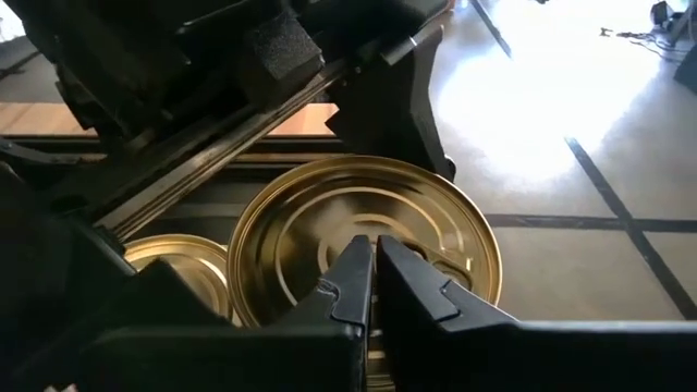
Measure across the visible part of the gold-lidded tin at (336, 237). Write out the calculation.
True size ≈ 9.0 cm
Edge pixels: (228, 247), (486, 224)
Size in the image = √((486 − 228)² + (247 − 224)²) = 259 px
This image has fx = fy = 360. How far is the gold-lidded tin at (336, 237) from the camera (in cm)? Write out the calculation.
Depth = focal length × true size ÷ size in the image = 360 × 9.0 ÷ 259 = 12.5 cm
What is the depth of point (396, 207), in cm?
12.8
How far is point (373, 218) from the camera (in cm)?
12.6
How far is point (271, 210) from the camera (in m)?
0.120
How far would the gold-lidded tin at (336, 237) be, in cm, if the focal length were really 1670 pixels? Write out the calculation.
Depth = focal length × true size ÷ size in the image = 1670 × 9.0 ÷ 259 = 58.0 cm
